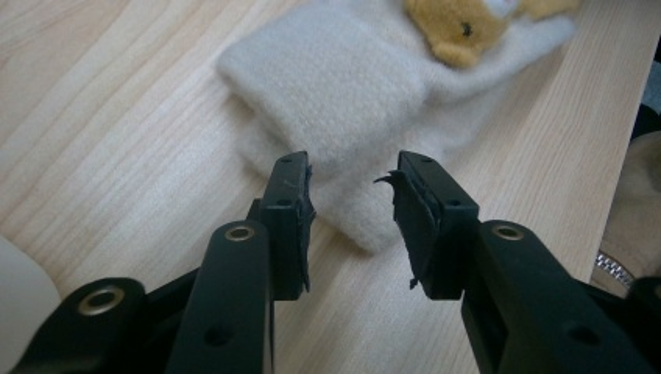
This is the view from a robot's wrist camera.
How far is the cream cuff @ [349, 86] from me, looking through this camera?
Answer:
The range from the camera to the cream cuff @ [349, 86] is 13.8 cm.
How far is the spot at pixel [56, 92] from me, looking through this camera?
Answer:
The range from the camera to the spot at pixel [56, 92] is 13.9 cm.
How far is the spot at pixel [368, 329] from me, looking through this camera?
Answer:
The range from the camera to the spot at pixel [368, 329] is 12.7 cm.
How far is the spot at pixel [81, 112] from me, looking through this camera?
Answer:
The range from the camera to the spot at pixel [81, 112] is 13.8 cm.
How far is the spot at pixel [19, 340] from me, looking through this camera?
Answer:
The range from the camera to the spot at pixel [19, 340] is 9.9 cm.
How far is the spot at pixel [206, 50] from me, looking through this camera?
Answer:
The range from the camera to the spot at pixel [206, 50] is 15.8 cm.
